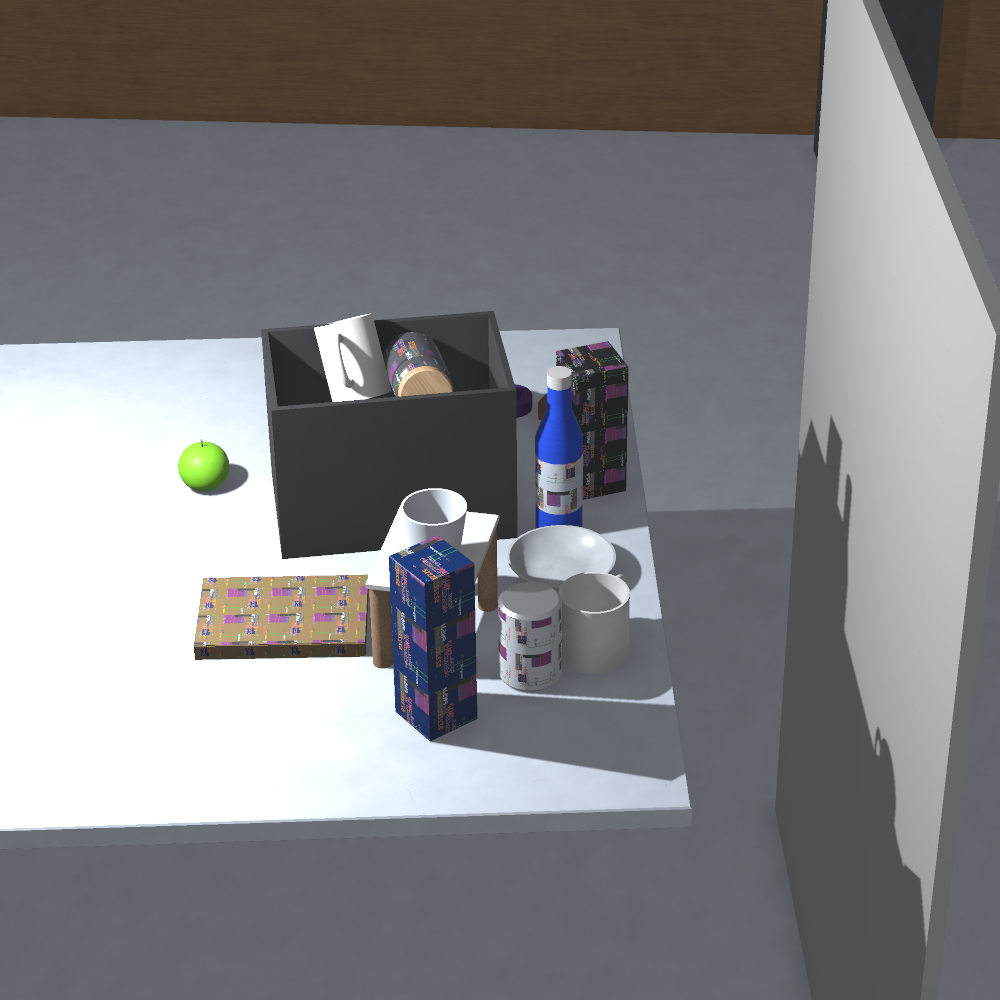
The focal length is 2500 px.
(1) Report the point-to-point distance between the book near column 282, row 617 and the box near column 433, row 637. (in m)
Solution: It comes to 0.3 m.
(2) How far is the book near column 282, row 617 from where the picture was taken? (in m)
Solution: Maybe 3.0 m.
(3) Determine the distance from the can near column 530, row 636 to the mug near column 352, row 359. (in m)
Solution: It's about 0.5 m.
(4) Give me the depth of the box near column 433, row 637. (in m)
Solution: Looks like 2.8 m.
